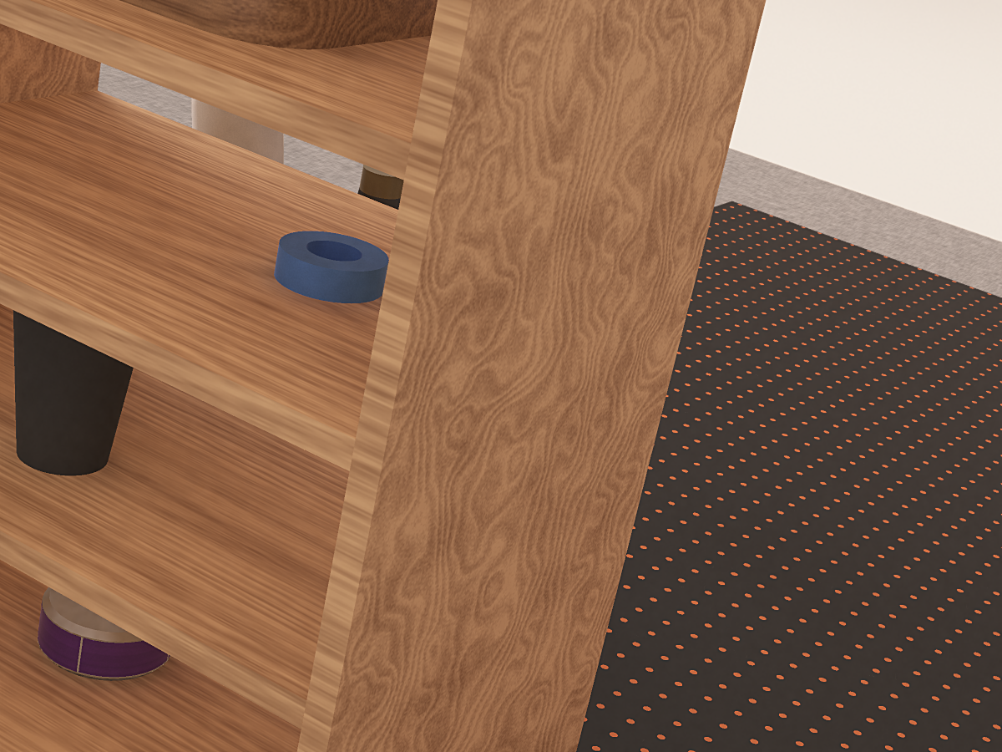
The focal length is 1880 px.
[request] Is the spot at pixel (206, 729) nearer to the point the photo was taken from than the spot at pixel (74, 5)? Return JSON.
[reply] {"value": false}
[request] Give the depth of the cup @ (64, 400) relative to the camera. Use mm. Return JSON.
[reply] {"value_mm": 1071}
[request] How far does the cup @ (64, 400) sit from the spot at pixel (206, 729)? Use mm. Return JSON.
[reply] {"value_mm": 224}
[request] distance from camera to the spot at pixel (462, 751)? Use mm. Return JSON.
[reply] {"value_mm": 1072}
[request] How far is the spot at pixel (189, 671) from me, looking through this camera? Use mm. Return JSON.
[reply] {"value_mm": 1197}
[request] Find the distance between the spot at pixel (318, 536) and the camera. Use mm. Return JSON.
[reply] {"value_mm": 1090}
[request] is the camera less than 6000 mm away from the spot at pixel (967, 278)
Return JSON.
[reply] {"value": true}
